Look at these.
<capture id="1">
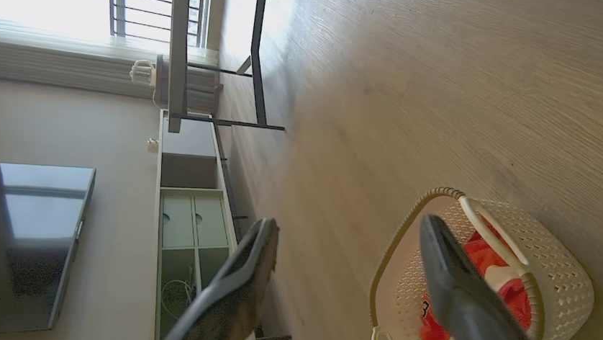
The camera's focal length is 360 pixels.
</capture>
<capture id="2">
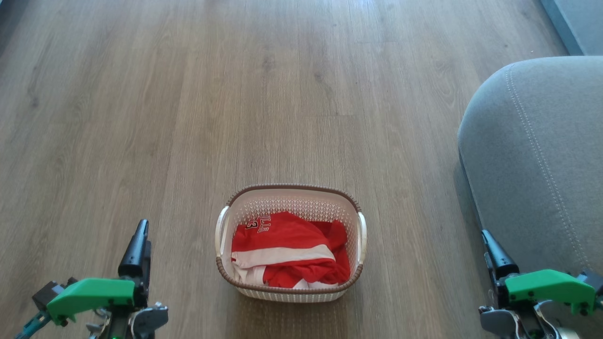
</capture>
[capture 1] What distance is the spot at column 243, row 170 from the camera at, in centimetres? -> 239
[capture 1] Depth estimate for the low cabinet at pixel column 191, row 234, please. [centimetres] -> 174
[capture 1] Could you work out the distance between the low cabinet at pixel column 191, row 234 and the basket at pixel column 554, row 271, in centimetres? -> 160
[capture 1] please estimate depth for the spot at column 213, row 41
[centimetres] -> 372
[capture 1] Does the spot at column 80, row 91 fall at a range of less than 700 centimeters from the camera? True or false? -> True.
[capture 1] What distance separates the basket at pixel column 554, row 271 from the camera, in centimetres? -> 36
